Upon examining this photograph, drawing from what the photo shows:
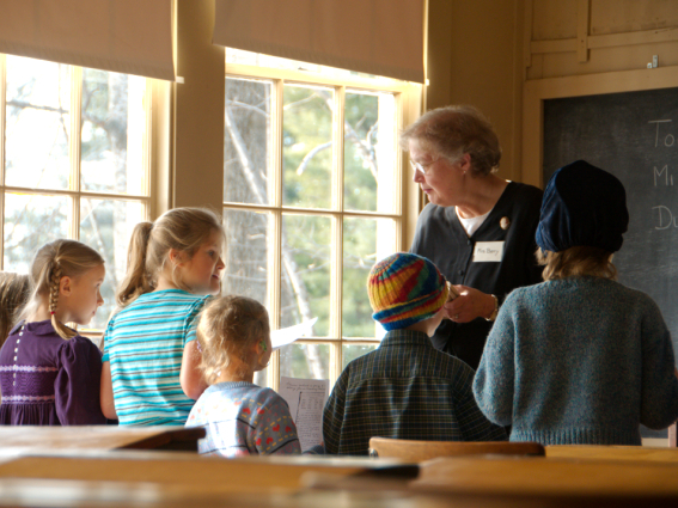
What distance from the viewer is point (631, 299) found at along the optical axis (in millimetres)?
2960

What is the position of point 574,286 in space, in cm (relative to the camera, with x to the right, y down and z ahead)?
(48, 7, 302)

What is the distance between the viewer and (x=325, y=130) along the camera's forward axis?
23.5 ft

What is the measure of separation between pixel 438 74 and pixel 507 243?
9.79ft

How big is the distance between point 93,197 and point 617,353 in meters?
3.39

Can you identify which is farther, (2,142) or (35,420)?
(2,142)

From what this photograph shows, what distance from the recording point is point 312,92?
7061 millimetres

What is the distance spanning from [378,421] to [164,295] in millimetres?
811

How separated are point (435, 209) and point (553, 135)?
2703 millimetres

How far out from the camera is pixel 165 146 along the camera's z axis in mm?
6031

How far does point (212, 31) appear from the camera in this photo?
6.13 m

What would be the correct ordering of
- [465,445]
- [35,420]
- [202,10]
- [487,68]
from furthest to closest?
[487,68], [202,10], [35,420], [465,445]

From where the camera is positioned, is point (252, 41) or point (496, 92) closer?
point (252, 41)

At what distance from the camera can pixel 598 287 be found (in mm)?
2999

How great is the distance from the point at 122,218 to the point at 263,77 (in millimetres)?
1111

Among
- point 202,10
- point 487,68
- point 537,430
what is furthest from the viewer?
point 487,68

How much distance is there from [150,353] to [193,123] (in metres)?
2.33

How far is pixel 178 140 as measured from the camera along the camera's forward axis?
602 centimetres

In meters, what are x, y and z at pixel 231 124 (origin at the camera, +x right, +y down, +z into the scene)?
(-0.48, -0.58, 6.56)

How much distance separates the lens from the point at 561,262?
10.3 ft

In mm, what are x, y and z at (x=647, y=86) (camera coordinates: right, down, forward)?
(1540, -836, 7359)

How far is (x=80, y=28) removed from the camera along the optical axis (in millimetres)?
5407

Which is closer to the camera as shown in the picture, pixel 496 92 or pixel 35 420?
pixel 35 420
